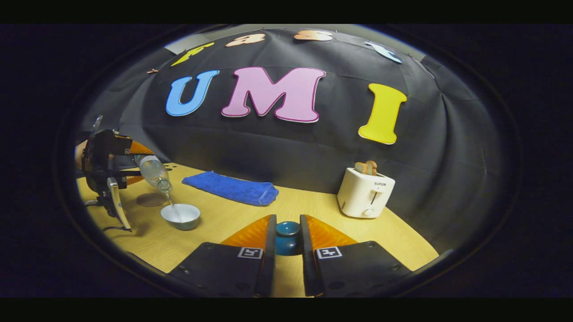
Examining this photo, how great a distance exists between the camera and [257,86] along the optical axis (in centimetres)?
39.7

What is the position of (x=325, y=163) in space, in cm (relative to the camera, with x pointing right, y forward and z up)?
(14.4, 48.9, 3.3)

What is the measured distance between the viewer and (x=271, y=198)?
407 millimetres

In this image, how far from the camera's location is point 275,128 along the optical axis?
461mm

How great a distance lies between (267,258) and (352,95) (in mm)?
547

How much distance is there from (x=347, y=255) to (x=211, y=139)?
613 mm

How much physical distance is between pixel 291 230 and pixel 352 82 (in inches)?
21.80

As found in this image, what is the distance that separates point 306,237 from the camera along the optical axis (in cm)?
9.5

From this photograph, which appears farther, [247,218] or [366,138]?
[366,138]

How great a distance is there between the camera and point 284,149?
48.9 centimetres

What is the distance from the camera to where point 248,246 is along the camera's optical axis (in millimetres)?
77

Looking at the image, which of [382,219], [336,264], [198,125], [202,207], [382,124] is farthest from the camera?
[198,125]

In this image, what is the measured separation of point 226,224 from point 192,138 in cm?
51.4

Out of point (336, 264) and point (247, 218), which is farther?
point (247, 218)

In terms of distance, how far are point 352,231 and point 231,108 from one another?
615 mm

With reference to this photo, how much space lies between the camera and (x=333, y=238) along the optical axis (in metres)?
0.089

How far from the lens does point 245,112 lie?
444mm

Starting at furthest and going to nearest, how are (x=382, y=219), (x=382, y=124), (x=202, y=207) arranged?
(x=382, y=124), (x=382, y=219), (x=202, y=207)

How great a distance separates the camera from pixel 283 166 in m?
0.516

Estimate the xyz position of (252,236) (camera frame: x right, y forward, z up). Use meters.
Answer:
(-0.027, 0.093, -0.059)

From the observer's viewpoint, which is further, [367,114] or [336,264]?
[367,114]

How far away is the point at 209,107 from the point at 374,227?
0.786 meters

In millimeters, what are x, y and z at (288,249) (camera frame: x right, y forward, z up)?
(2, 102, -79)
